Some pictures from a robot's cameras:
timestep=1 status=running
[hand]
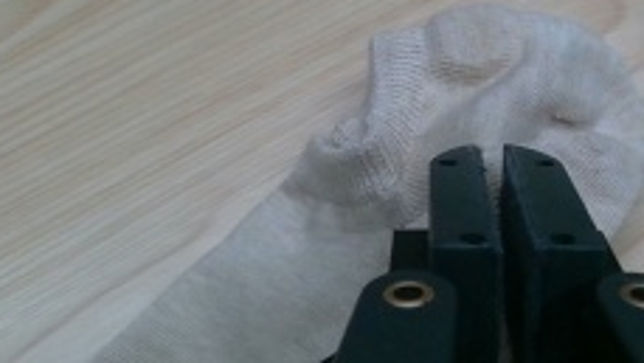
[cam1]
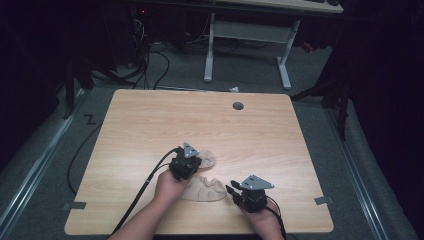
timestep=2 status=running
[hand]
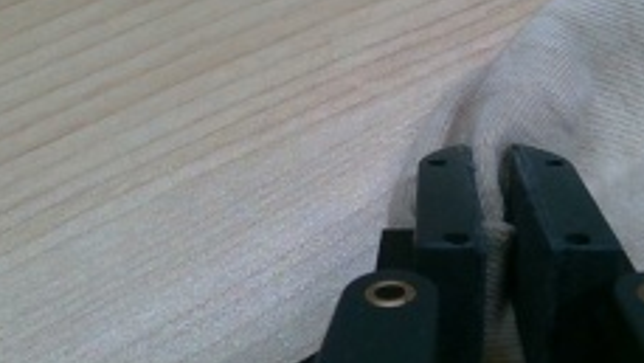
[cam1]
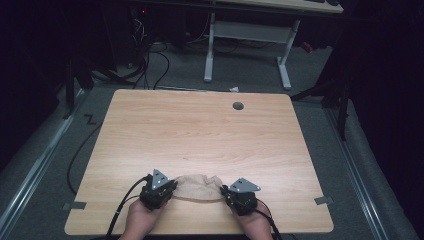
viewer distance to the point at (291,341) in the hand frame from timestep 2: 110 mm
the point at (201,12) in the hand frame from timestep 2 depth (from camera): 152 mm
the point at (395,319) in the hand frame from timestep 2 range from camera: 66 mm
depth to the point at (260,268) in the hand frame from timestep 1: 121 mm
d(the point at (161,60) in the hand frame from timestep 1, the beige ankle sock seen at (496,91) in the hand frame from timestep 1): 97 mm
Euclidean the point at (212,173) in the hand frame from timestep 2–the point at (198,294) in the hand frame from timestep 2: 25 mm
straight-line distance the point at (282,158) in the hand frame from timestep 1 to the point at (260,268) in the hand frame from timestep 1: 40 mm
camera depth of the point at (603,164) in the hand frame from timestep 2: 103 mm
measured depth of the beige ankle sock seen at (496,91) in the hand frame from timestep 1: 119 mm
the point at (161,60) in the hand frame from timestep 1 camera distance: 175 mm
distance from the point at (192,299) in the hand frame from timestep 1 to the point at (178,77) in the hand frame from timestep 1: 73 mm
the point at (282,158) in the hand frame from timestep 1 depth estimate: 154 mm
